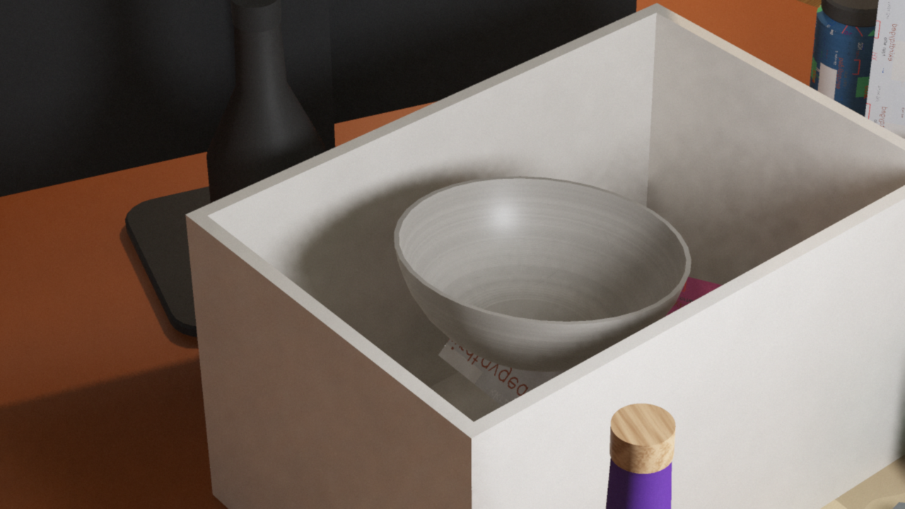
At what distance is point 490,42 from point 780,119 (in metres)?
0.268

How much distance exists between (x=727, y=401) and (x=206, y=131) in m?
0.466

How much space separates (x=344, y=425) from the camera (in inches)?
49.34

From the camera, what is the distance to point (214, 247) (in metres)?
1.295

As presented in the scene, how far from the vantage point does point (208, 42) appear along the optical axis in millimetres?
1532

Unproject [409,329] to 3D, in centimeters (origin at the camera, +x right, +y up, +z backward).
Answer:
(-2.9, -4.9, -147.6)

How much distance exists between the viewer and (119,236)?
1.671 metres

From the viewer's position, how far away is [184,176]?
5.691ft

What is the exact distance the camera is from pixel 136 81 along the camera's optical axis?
152.7 cm

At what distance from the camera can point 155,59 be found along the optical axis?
4.998 ft

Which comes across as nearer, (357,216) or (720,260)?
(357,216)

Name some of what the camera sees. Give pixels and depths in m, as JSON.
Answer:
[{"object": "bowl", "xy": [539, 268], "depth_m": 1.380}]

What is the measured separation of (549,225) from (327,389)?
8.15 inches

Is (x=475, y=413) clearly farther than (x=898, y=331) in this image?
Yes

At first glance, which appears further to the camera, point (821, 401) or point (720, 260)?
point (720, 260)

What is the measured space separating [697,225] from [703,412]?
11.43 inches

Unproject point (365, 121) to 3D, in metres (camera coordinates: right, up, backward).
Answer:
(-0.070, 0.107, -1.796)

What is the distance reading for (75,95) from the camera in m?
1.516
